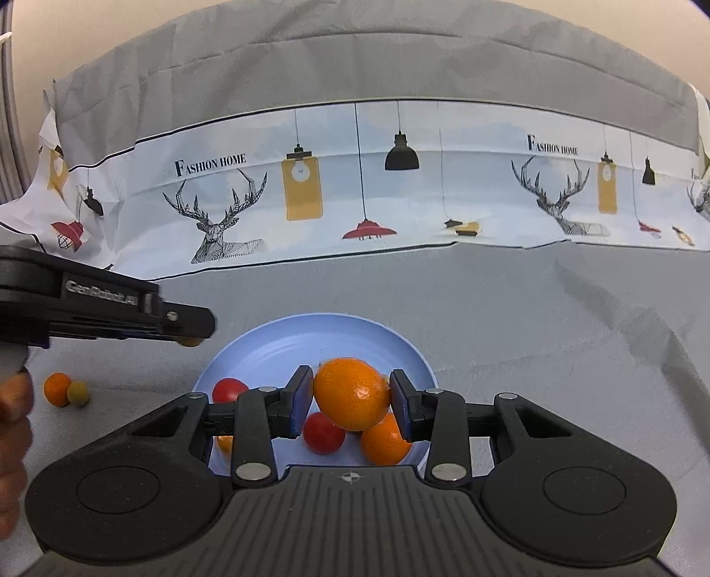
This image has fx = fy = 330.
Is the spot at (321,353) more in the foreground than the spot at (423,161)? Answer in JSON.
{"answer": true}
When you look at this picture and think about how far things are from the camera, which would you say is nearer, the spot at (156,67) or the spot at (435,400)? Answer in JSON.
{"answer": "spot at (435,400)"}
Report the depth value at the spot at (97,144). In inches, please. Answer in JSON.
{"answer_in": 17.5}
